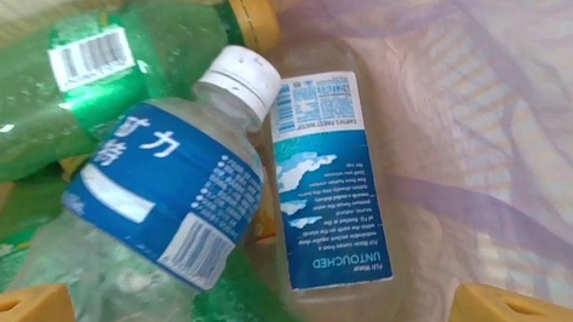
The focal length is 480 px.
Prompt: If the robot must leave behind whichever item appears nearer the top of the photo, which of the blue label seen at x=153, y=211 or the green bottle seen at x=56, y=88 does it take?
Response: the blue label

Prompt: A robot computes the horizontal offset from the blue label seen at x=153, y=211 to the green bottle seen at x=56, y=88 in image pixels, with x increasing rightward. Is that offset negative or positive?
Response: negative

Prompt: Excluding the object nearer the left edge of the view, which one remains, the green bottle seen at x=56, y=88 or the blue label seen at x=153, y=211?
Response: the blue label

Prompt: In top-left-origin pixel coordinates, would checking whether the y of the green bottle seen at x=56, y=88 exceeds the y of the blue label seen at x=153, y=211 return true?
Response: no

